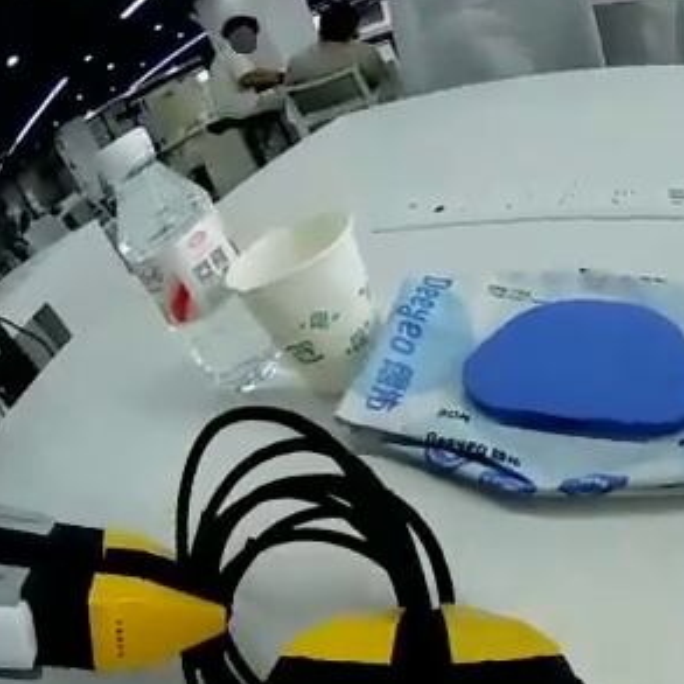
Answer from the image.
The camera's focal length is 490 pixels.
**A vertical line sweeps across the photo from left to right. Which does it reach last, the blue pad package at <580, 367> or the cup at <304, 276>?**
The blue pad package.

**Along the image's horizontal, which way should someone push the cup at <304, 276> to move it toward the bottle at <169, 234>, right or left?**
Left.

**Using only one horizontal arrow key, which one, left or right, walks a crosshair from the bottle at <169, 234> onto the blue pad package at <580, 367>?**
Right.

